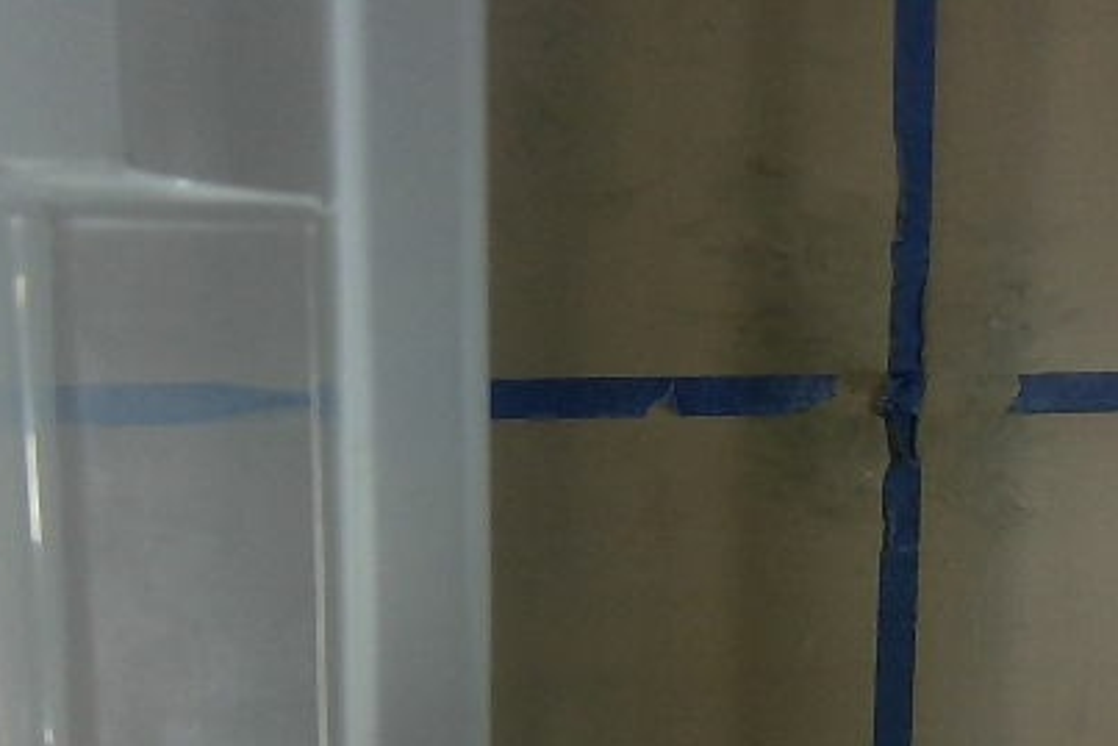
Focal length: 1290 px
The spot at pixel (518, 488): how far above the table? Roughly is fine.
0in

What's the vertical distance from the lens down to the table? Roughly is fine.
12in

